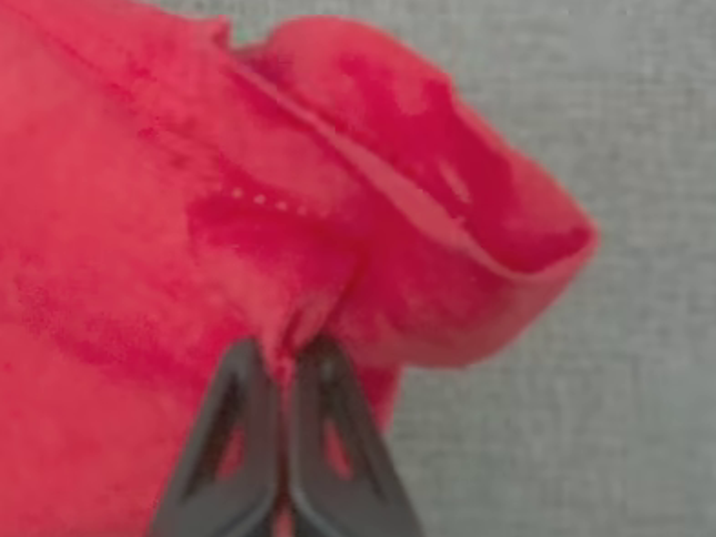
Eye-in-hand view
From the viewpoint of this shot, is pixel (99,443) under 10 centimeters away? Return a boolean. False
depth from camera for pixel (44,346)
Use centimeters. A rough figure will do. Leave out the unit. 17
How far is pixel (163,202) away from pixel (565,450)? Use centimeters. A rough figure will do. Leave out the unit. 9
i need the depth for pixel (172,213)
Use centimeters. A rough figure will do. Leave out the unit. 16
